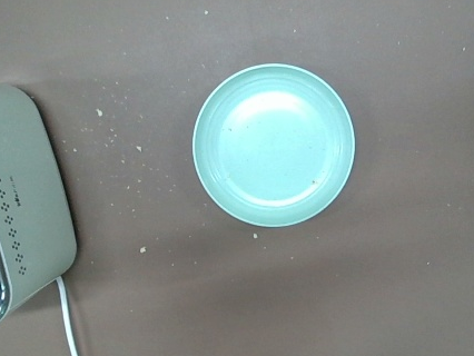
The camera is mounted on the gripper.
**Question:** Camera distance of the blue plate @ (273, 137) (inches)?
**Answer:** 21.4 in.

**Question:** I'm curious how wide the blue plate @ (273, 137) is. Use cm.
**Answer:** 19.9 cm.

